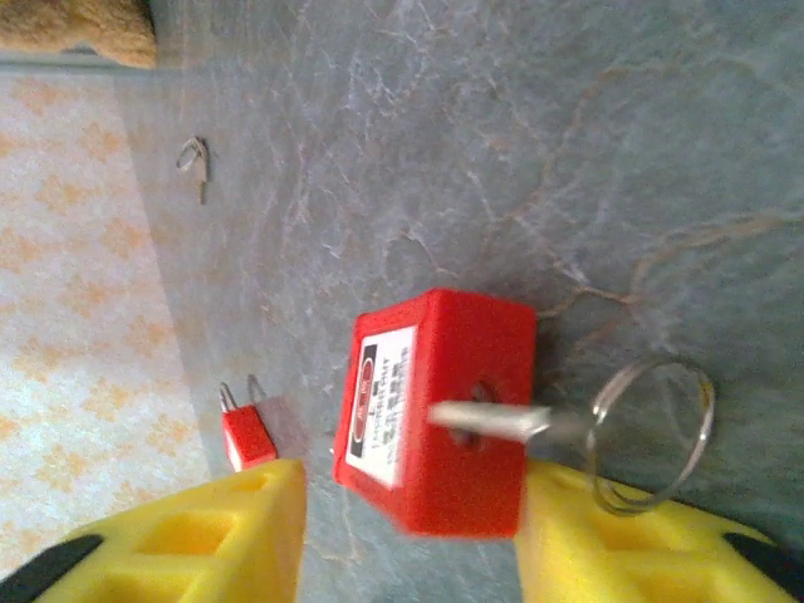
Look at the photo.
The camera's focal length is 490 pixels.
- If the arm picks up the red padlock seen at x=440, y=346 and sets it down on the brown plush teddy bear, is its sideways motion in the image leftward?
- yes
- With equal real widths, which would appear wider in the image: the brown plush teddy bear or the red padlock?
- the red padlock
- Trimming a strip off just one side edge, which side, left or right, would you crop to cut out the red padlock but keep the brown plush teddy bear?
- right
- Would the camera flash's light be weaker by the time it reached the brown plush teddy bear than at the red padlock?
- yes
